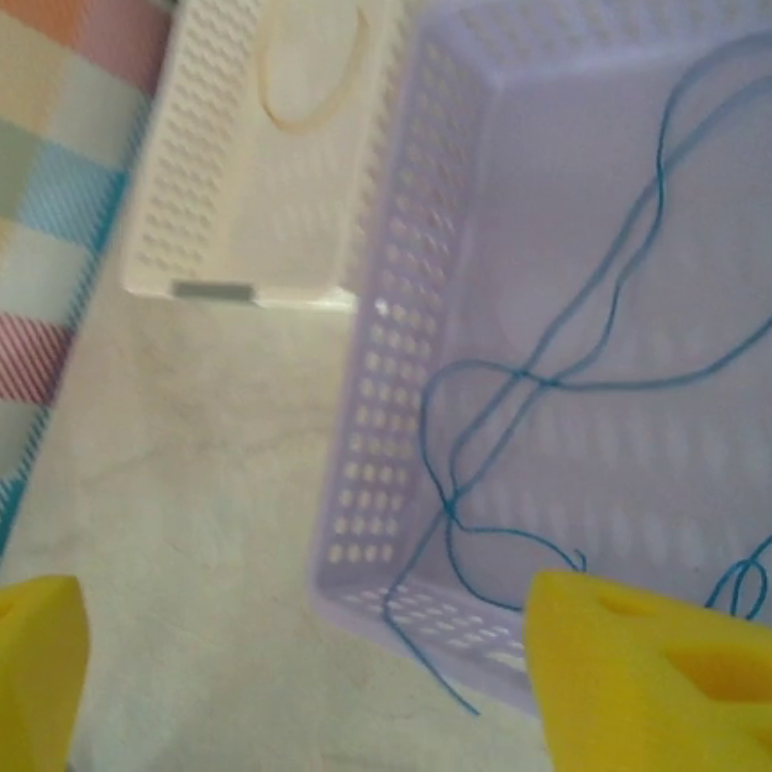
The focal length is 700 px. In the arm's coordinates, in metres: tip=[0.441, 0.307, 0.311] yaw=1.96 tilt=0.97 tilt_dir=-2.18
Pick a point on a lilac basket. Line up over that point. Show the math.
Lilac basket: pixel (544, 70)
Where the gripper would land: (707, 576)
Error right in the image ≈ -0.036 m
Error up in the image ≈ 0.282 m
Image right, in the arm's axes = (cos(yaw), sin(yaw)) = (cos(1.96), sin(1.96)) = (-0.379, 0.925)
Image up, in the arm's axes = (-sin(yaw), cos(yaw)) = (-0.925, -0.379)
Move = error right × image right + error up × image up = -0.036 × (-0.379, 0.925) + 0.282 × (-0.925, -0.379) = (-0.247, -0.140) m
New position = tip + move = (0.441, 0.307) + (-0.247, -0.140) = (0.194, 0.167) m
Distance to move = √((-0.247)² + (-0.140)²) = 0.284 m
Lined up before moving (within 0.02 m)? 0.284 ≥ 0.02, so no
